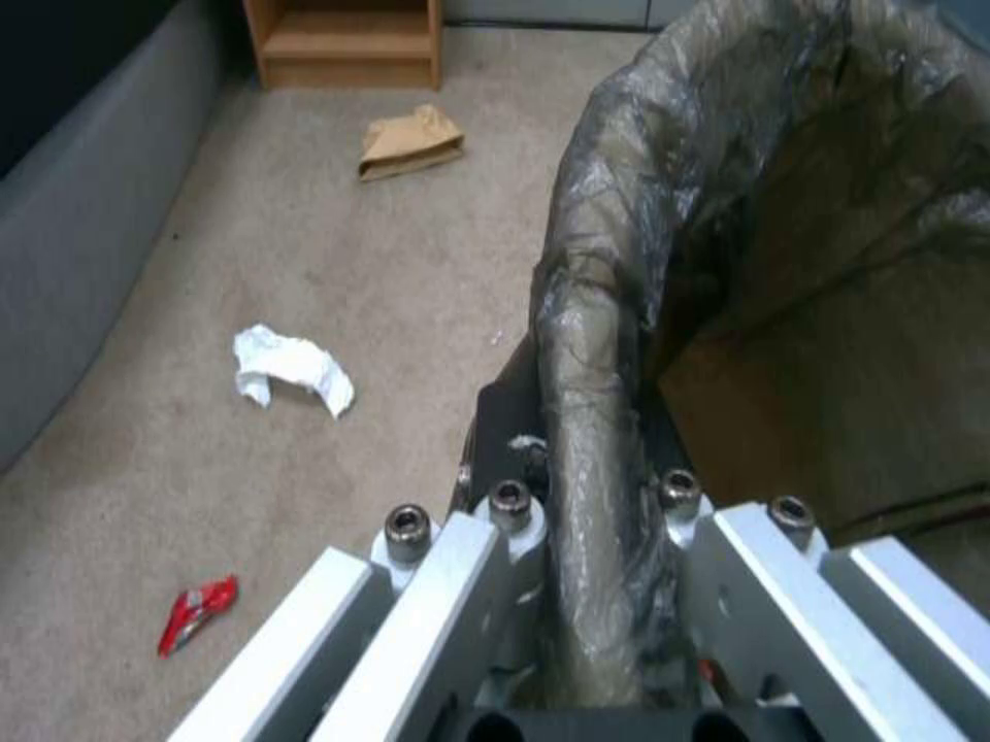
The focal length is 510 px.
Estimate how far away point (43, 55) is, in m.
0.619
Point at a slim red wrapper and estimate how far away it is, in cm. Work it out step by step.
Location: (195, 613)
Opposite edges: (180, 594), (203, 623)
Size in the image = sqrt((203 - 180)^2 + (623 - 594)^2) = 37 px
Actual size: about 3.4 cm
Depth = focal length * actual size / size in the image = 510 * 3.4 / 37 = 46.9 cm
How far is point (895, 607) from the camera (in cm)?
7.7
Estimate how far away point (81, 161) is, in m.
0.628
